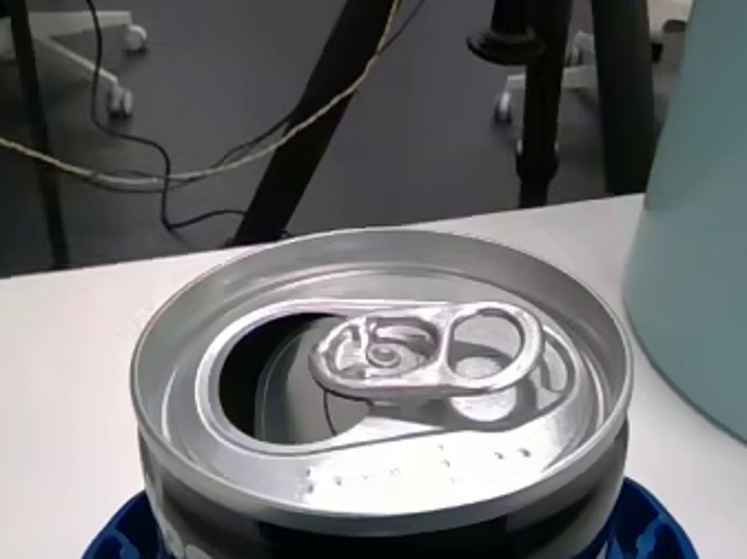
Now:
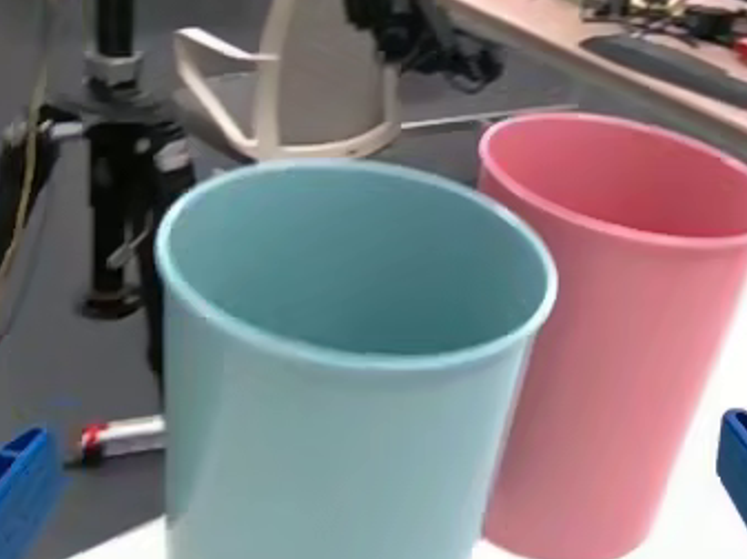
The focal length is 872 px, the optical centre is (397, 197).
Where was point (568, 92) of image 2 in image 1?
out of view
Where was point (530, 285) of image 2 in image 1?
out of view
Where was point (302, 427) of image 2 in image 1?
out of view
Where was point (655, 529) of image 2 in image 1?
out of view
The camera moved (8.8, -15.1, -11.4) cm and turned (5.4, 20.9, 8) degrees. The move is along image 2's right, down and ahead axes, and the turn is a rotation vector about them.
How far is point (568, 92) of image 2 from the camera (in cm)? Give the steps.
In image 1: out of view, so can't triangulate
Estimated depth ~ 414.2 cm
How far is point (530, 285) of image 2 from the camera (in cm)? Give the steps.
In image 1: out of view, so can't triangulate
Estimated depth ~ 37.7 cm
